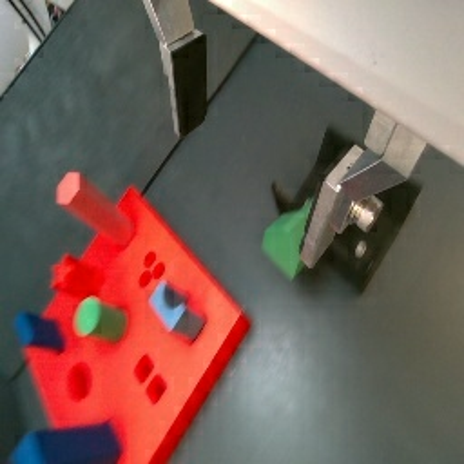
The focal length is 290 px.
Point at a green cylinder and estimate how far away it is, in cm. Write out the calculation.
Pixel: (93, 318)
Opposite edges: (75, 314), (125, 323)
Size in the image = sqrt((125 - 75)^2 + (323 - 314)^2) = 51 px
True size ≈ 5.6 cm
Depth = focal length * true size / size in the image = 290 * 5.6 / 51 = 31.8 cm
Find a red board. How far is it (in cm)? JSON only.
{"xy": [151, 385], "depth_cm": 32.7}
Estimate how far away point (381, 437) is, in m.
0.28
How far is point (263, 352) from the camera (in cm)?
34.2
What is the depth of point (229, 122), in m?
0.46
